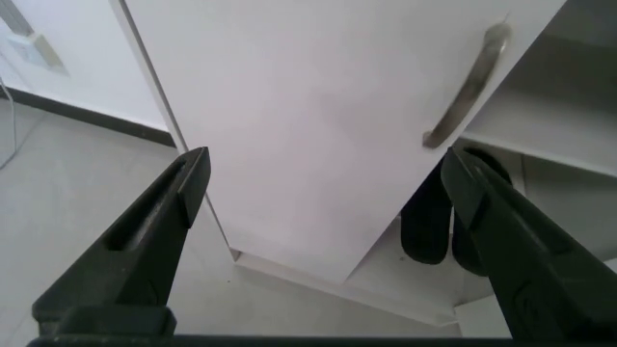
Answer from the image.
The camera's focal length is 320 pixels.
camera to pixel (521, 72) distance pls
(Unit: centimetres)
34.0 centimetres.

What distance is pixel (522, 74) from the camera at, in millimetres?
338 millimetres.

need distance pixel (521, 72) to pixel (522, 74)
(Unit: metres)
0.003 metres.

